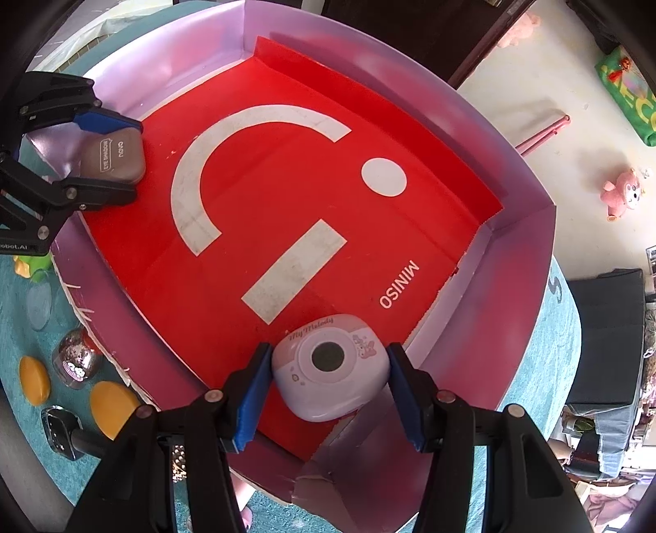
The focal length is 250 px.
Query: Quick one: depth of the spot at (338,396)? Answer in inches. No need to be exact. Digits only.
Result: 4
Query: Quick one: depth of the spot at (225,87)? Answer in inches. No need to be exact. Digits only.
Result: 6
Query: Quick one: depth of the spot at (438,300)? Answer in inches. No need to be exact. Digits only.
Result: 6
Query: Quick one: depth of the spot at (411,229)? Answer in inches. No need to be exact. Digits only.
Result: 6
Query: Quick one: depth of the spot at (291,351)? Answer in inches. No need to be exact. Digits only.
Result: 4
